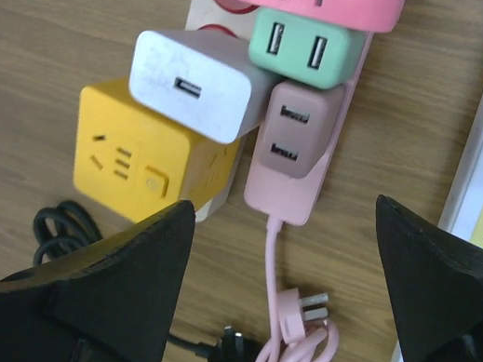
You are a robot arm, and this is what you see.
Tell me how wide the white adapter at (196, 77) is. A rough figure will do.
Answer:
2 in.
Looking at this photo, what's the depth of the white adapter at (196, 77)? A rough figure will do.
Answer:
6 in.
